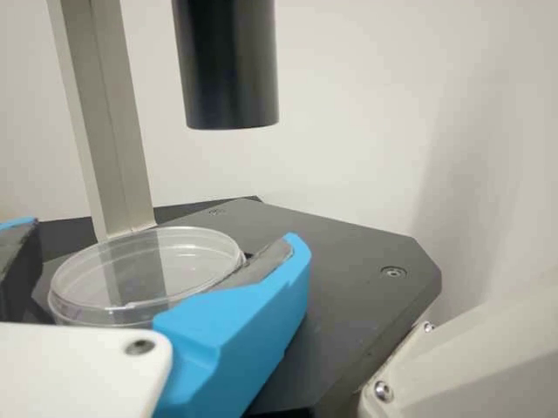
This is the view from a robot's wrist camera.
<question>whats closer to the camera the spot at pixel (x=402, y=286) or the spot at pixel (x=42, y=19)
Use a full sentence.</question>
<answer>In this photo, of the spot at pixel (x=402, y=286) and the spot at pixel (x=42, y=19), the one closer to the camera is the spot at pixel (x=402, y=286).</answer>
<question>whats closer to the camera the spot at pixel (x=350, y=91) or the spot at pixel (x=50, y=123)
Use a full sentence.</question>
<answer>In this photo, of the spot at pixel (x=350, y=91) and the spot at pixel (x=50, y=123), the one closer to the camera is the spot at pixel (x=350, y=91).</answer>
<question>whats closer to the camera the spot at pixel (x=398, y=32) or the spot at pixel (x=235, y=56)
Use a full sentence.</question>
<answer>In this photo, of the spot at pixel (x=398, y=32) and the spot at pixel (x=235, y=56), the one closer to the camera is the spot at pixel (x=235, y=56).</answer>
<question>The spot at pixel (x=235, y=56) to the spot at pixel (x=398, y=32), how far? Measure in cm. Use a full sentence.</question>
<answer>distance from the spot at pixel (x=235, y=56) to the spot at pixel (x=398, y=32) is roughly 50.8 centimeters</answer>
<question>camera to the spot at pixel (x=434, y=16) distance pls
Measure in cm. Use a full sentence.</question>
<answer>From the viewpoint of this photo, the spot at pixel (x=434, y=16) is 54.5 centimeters away.</answer>
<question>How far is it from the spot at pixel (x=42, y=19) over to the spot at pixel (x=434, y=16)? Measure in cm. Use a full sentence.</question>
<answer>The spot at pixel (x=42, y=19) and the spot at pixel (x=434, y=16) sit about 70.5 centimeters from each other.</answer>
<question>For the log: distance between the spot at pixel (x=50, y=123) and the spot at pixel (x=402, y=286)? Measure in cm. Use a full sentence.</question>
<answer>A straight line from the spot at pixel (x=50, y=123) to the spot at pixel (x=402, y=286) would be 86.6 centimeters long.</answer>
